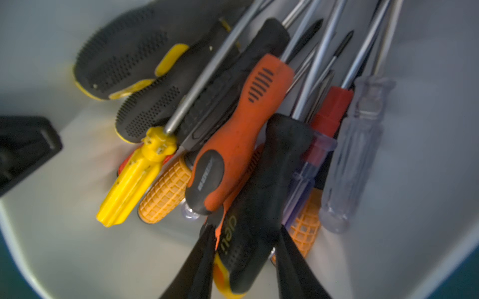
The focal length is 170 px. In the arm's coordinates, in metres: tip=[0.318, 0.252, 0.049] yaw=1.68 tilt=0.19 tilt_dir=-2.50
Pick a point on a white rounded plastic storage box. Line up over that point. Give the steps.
White rounded plastic storage box: at (40, 207)
Spot straight below the gripper: (247, 242)
Error right in the image ≈ -0.115 m
Error up in the image ≈ 0.018 m
Image right, in the arm's axes = (cos(yaw), sin(yaw)) = (cos(1.68), sin(1.68)) = (-0.109, 0.994)
Image up, in the arm's axes = (-sin(yaw), cos(yaw)) = (-0.994, -0.109)
Move = error right * image right + error up * image up = -0.115 * (-0.109, 0.994) + 0.018 * (-0.994, -0.109) = (-0.005, -0.116) m
New position = tip + move = (0.318, 0.252) + (-0.005, -0.116) = (0.313, 0.136) m
Length of the move = sqrt((-0.005)^2 + (-0.116)^2) = 0.116 m
Lined up to begin with (within 0.02 m)? 0.116 >= 0.02, so no
